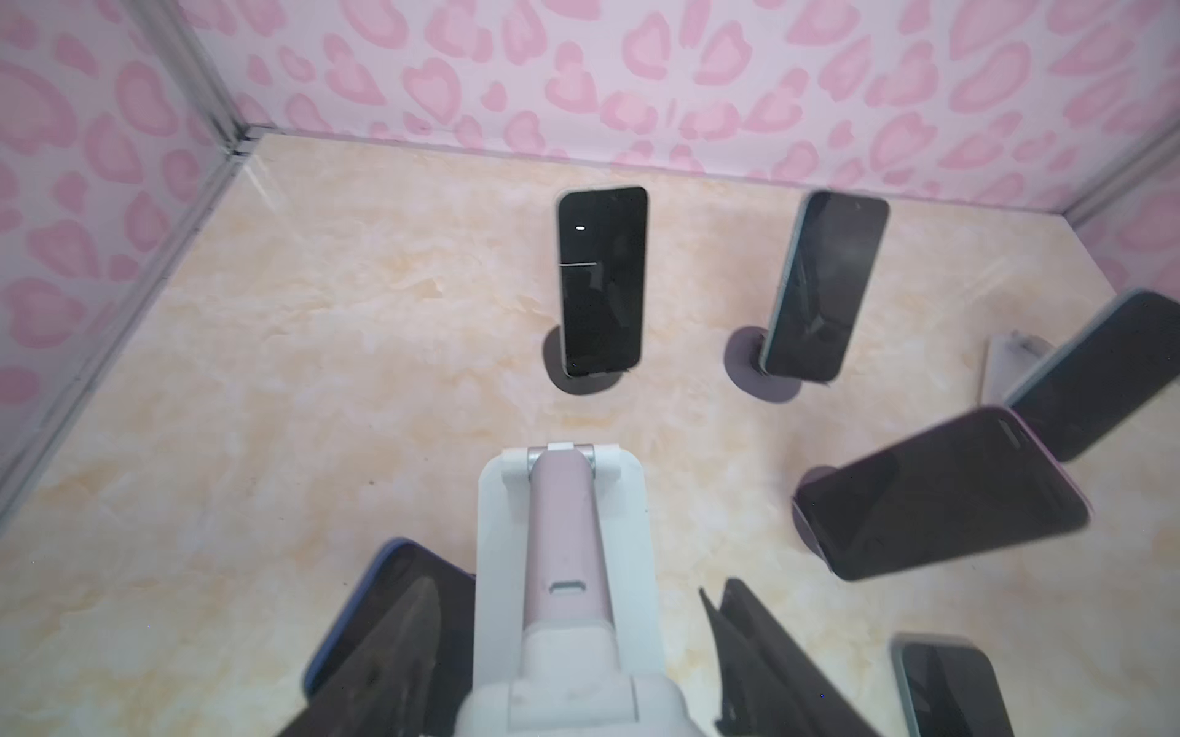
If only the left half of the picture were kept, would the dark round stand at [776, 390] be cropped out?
yes

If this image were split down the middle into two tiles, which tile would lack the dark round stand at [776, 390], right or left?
left

